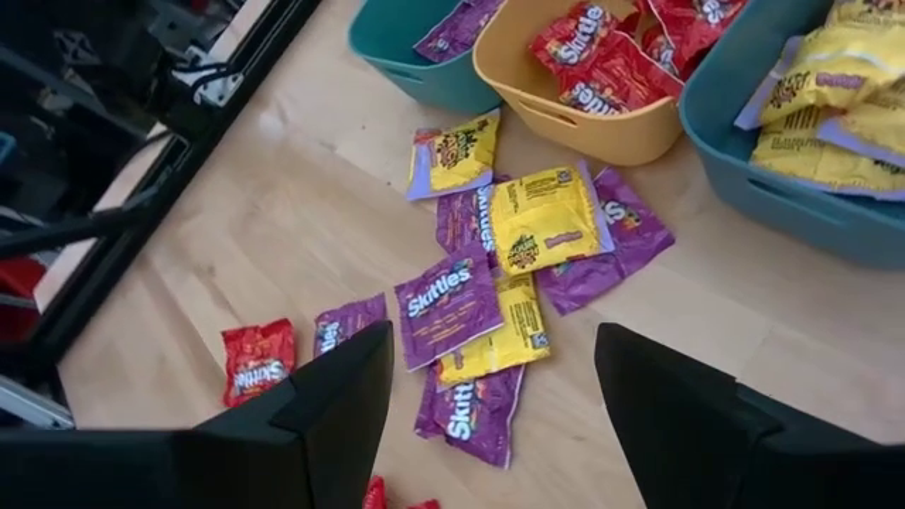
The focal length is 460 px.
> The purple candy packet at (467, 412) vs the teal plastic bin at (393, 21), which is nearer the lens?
The purple candy packet.
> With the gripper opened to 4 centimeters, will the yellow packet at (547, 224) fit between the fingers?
No.
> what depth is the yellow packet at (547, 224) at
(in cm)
31.1 centimeters.
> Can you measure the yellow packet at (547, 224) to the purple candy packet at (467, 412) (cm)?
13.5 centimeters.
